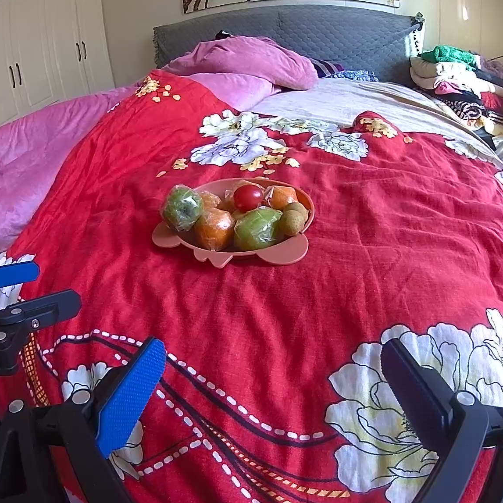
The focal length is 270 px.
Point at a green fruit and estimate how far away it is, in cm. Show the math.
Pixel: (257, 231)
Edges: (234, 229), (278, 229)
Span in the image = 278 - 234 = 44 px
Physical span: about 4.0 cm
Distance = focal length * physical span / span in the image = 270 * 4.0 / 44 = 24.5 cm
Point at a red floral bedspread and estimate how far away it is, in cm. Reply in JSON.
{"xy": [274, 435], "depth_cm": 14.1}
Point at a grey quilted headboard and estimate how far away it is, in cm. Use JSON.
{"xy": [369, 51], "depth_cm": 135.9}
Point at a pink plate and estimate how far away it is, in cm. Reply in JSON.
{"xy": [289, 251], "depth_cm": 23.1}
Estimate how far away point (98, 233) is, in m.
0.28
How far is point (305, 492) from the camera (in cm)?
11.3
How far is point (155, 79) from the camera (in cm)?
46.2
